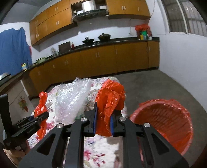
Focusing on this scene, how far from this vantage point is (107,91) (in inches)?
4.13

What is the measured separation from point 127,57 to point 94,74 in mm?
866

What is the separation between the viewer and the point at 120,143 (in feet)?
0.599

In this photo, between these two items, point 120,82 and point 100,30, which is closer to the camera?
point 120,82

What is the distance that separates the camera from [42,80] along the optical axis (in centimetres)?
164.8

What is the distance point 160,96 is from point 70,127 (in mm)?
1261

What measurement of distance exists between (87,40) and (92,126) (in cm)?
192.3

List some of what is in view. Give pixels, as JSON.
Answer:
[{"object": "table", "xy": [95, 152]}, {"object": "red bin", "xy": [168, 123]}]

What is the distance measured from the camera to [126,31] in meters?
1.819

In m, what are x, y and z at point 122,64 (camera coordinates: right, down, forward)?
(0.442, -0.447, 1.727)

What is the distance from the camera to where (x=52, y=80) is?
191.6 cm

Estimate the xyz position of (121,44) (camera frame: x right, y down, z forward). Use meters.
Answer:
(0.386, -0.844, 1.517)

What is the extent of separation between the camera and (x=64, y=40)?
192.6 centimetres

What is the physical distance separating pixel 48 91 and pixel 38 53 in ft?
5.129

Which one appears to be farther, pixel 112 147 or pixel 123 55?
pixel 123 55

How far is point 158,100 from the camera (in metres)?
0.298

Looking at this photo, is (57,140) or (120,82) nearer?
(57,140)

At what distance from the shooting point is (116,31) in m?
1.832
